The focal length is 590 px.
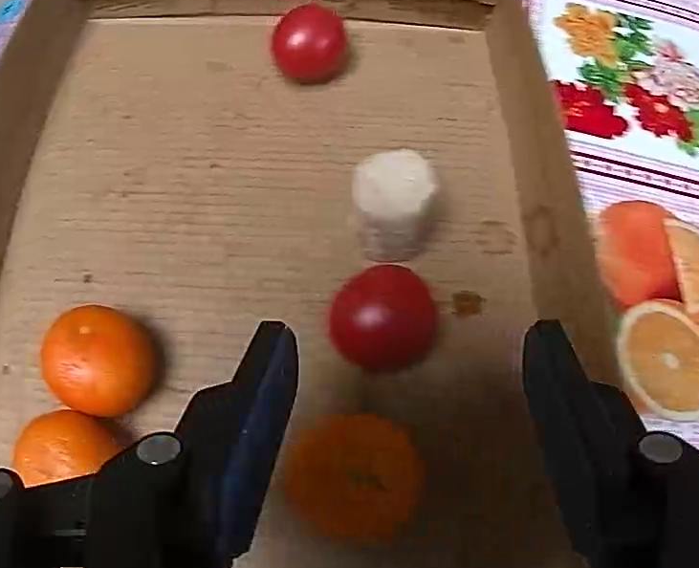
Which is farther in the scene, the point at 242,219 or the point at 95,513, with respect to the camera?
the point at 242,219

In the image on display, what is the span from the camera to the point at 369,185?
17.7 centimetres

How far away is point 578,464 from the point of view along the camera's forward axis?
8.3cm

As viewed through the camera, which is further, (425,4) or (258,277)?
(425,4)

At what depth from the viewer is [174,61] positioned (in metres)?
0.233

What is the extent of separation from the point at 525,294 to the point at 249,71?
5.61 inches

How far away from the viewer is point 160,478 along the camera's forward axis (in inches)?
3.09

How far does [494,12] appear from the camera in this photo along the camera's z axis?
0.237 meters

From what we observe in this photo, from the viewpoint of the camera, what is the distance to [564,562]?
0.163m

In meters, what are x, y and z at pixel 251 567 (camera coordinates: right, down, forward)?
(-0.030, 0.085, 0.159)

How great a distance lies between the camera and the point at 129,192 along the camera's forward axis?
206 millimetres

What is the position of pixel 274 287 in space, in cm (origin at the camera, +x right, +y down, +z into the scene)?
(-2.5, 0.1, 19.5)

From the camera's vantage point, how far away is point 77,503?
0.080m

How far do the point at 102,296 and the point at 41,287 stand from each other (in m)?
0.025

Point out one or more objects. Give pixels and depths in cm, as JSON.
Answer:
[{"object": "orange", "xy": [355, 475], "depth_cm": 14.3}, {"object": "tomato", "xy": [383, 316], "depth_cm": 16.5}]

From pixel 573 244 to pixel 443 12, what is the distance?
0.130 meters

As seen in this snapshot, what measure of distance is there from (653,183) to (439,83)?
0.333 ft

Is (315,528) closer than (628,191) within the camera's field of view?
Yes
